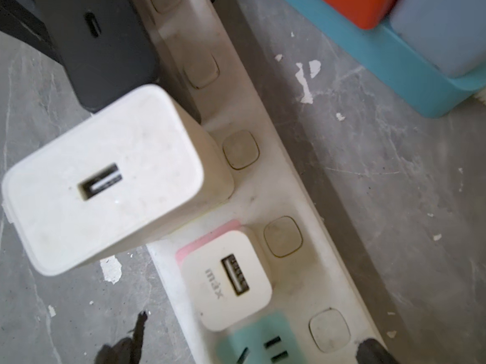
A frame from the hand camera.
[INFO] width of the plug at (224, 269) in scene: 2.7 cm
